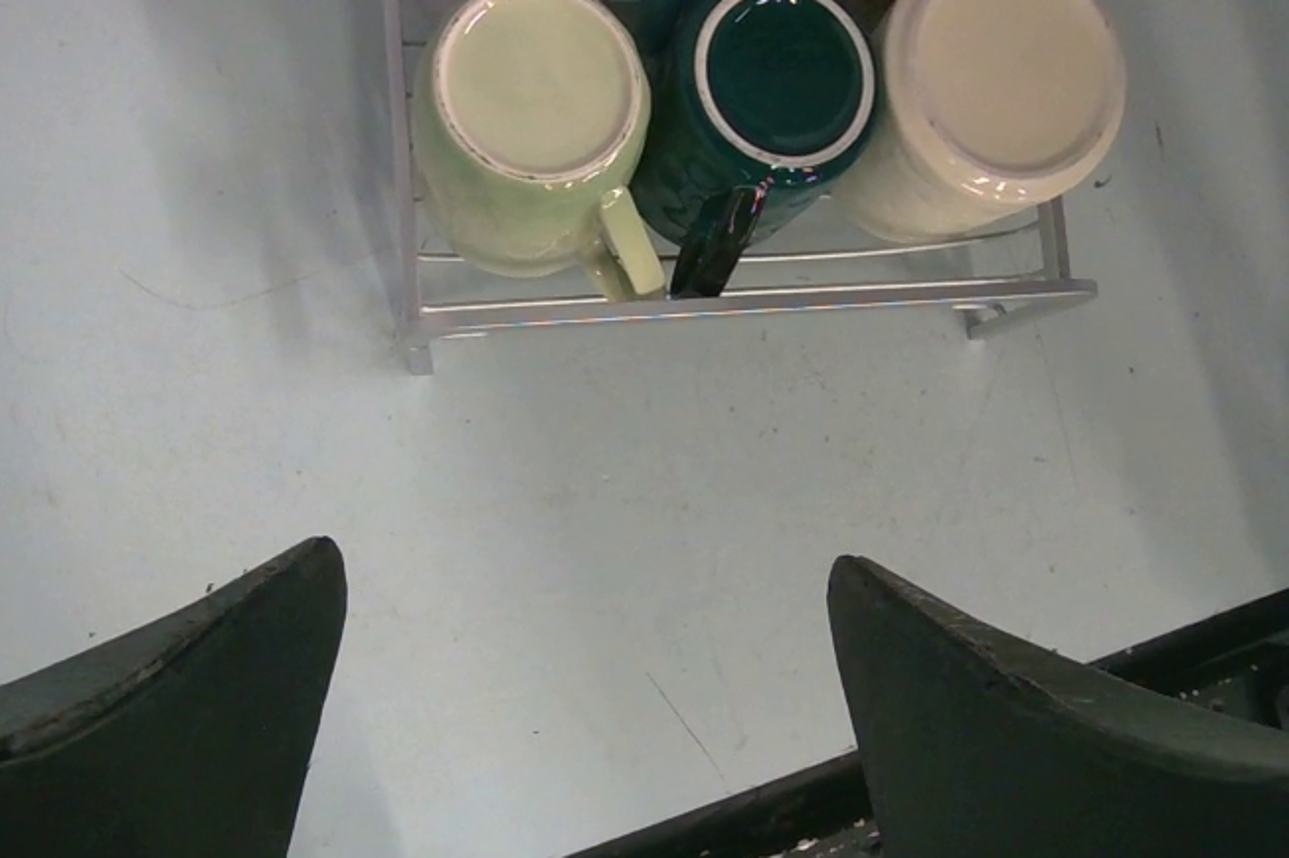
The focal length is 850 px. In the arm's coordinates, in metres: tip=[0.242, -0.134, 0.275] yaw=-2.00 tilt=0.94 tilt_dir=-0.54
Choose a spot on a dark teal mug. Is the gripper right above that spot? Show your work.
Dark teal mug: at (762, 72)
Spot straight below the gripper: (504, 536)
Error right in the picture ~ 0.087 m
Error up in the picture ~ 0.170 m
Picture right, in the arm's axes = (cos(yaw), sin(yaw)) = (cos(-2.00), sin(-2.00)) = (-0.416, -0.909)
Picture up, in the arm's axes = (-sin(yaw), cos(yaw)) = (0.909, -0.416)
Move = error right * picture right + error up * picture up = 0.087 * (-0.416, -0.909) + 0.170 * (0.909, -0.416) = (0.118, -0.150) m
Goal = tip + move = (0.242, -0.134) + (0.118, -0.150) = (0.360, -0.284) m
Length of the move = sqrt(0.118**2 + (-0.150)**2) = 0.191 m
Lined up (within 0.02 m)? 0.191 >= 0.02, so no
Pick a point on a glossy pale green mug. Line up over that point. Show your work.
Glossy pale green mug: at (530, 107)
Spot straight below the gripper: (504, 536)
Error right in the picture ~ 0.002 m
Error up in the picture ~ 0.148 m
Picture right, in the arm's axes = (cos(yaw), sin(yaw)) = (cos(-2.00), sin(-2.00)) = (-0.416, -0.909)
Picture up, in the arm's axes = (-sin(yaw), cos(yaw)) = (0.909, -0.416)
Move = error right * picture right + error up * picture up = 0.002 * (-0.416, -0.909) + 0.148 * (0.909, -0.416) = (0.134, -0.063) m
Goal = tip + move = (0.242, -0.134) + (0.134, -0.063) = (0.376, -0.197) m
Length of the move = sqrt(0.134**2 + (-0.063)**2) = 0.148 m
Lined up to begin with (within 0.02 m)? 0.148 >= 0.02, so no
